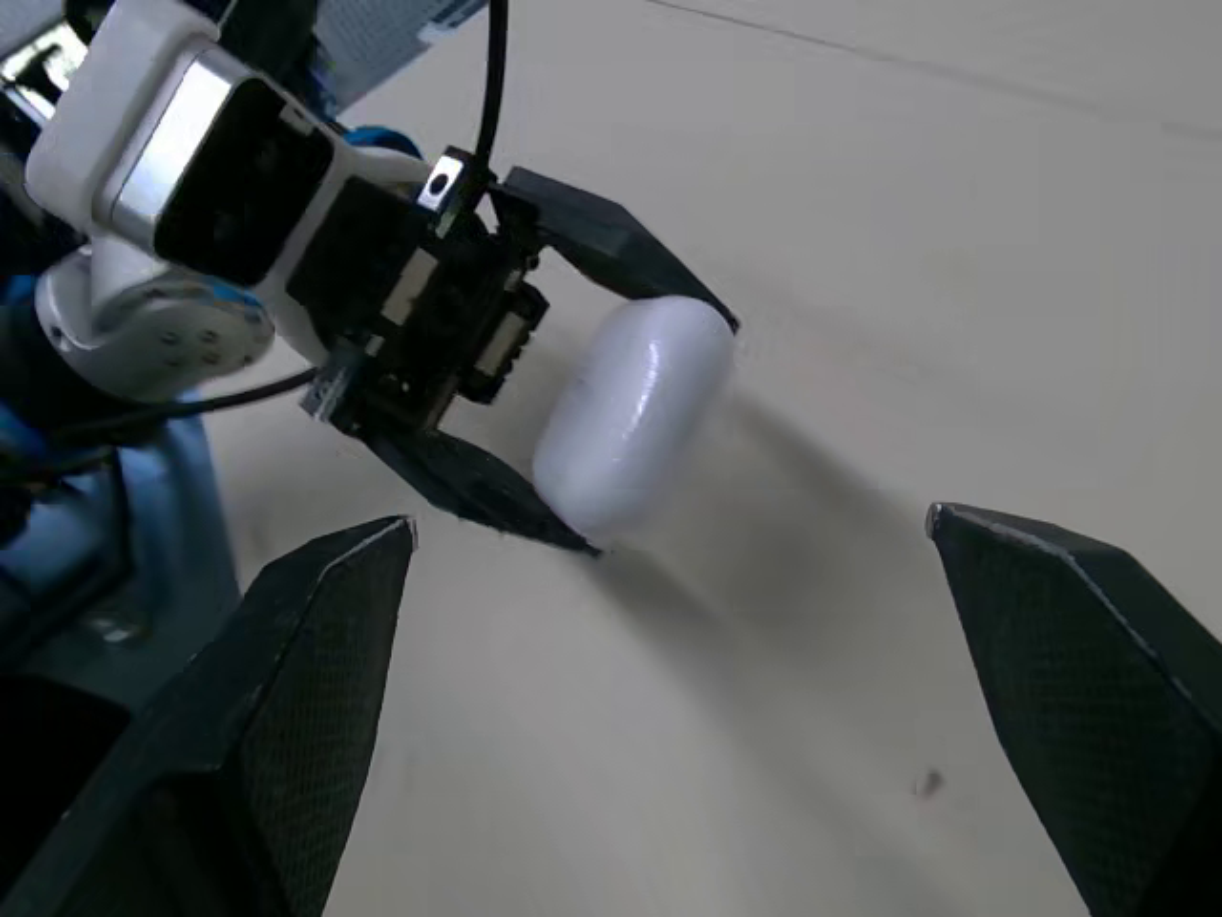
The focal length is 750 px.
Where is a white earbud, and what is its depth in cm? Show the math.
Location: (642, 390)
Edge pixels: (567, 523), (693, 300)
Span in pixels = sqrt((693 - 567)^2 + (523 - 300)^2) = 256 px
Real span: about 5.2 cm
Distance from the camera = focal length * real span / span in pixels = 750 * 5.2 / 256 = 15.2 cm
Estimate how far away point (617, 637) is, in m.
0.234
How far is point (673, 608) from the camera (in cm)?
23.2
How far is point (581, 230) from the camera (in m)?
0.176
